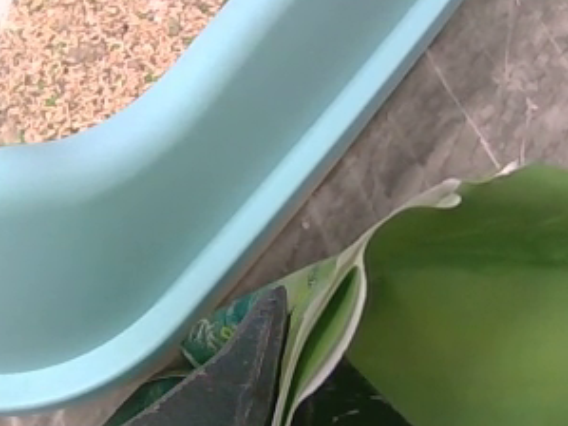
I'm checking: the box at (519, 333) further than 40 centimetres from the camera?
Answer: No.
I'm checking: the spot at pixel (494, 301) further than 9.9 centimetres from the camera?
Answer: Yes.
I'm checking: the spot at pixel (156, 267) further than 43 centimetres from the camera?
Answer: No.
I'm checking: the spot at pixel (76, 181) further than 13 centimetres from the camera?
Answer: Yes.
I'm checking: the spot at pixel (162, 6) further than 30 centimetres from the camera?
Answer: Yes.
I'm checking: the spot at pixel (223, 69) further than 10 centimetres from the camera?
Answer: Yes.
The spot at pixel (521, 345) vs the spot at pixel (139, 227), which is nearer the lens?
Answer: The spot at pixel (521, 345).
how far between the spot at pixel (494, 301) and the box at (519, 333)
No need to be exact. Write numbers in words.
Answer: One centimetre.
